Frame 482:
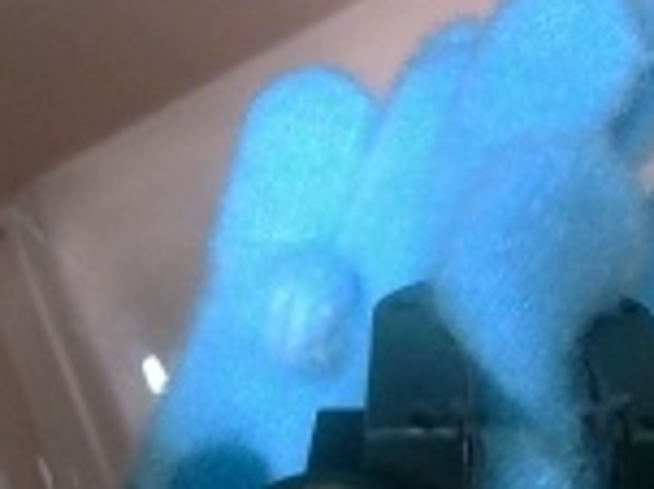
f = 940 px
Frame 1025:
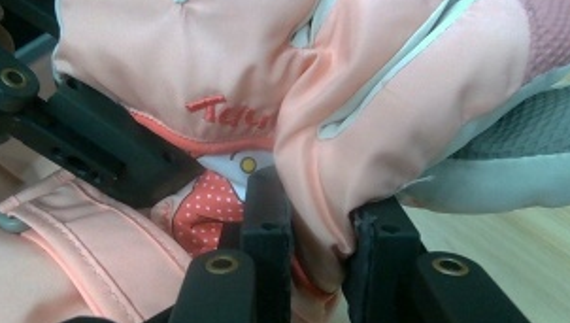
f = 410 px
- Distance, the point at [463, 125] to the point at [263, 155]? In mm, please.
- About 52 mm.
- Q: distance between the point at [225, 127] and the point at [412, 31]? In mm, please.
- About 47 mm.
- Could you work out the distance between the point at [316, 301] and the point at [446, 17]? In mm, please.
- About 69 mm.
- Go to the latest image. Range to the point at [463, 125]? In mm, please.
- About 77 mm.
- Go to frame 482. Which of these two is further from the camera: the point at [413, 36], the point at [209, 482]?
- The point at [413, 36].
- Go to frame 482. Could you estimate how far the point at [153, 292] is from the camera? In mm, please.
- About 288 mm.
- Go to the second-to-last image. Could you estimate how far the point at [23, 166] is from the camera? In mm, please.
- About 307 mm.
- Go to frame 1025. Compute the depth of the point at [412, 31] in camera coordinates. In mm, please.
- About 76 mm.
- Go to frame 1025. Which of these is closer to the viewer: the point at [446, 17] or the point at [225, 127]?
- The point at [446, 17].
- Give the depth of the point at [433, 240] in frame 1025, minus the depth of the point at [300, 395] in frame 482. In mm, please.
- 193 mm.
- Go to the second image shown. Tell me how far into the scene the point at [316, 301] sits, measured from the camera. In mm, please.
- About 101 mm.
